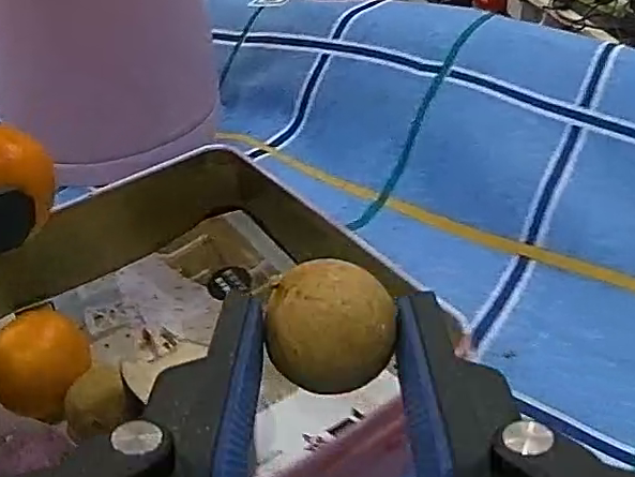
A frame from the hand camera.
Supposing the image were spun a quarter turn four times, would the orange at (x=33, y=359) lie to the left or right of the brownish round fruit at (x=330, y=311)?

Left

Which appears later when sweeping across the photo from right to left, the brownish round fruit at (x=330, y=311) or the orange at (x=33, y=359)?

The orange

